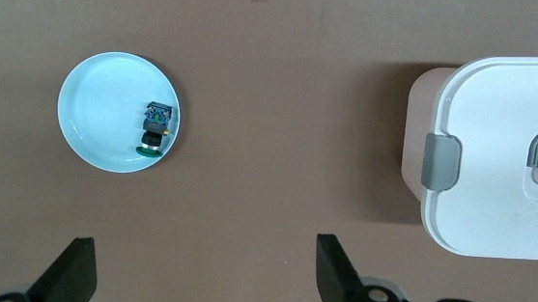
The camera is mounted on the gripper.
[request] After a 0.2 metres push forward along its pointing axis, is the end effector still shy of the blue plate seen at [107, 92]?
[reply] Yes
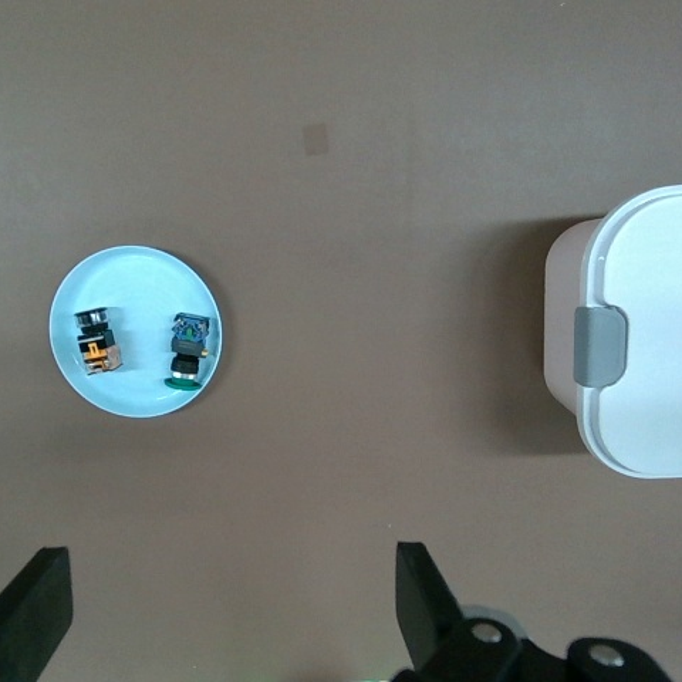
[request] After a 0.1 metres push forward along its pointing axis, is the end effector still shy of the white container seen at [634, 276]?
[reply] Yes
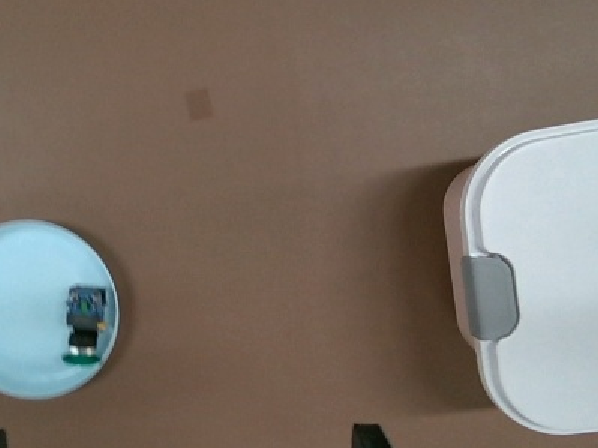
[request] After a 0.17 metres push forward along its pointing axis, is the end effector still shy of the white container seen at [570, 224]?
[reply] Yes
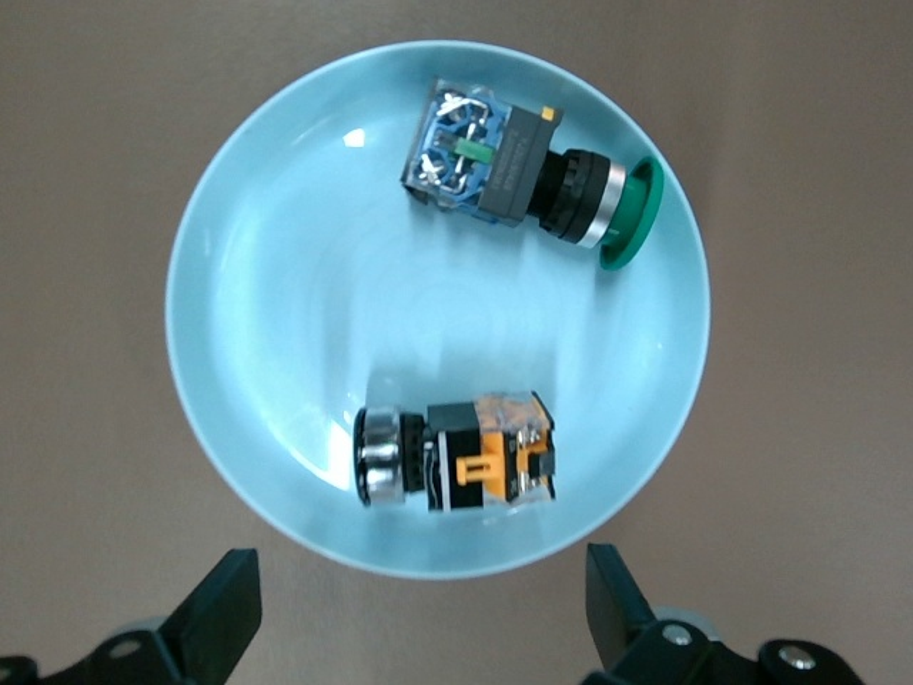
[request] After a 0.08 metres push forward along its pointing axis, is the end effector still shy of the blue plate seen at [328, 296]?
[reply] No
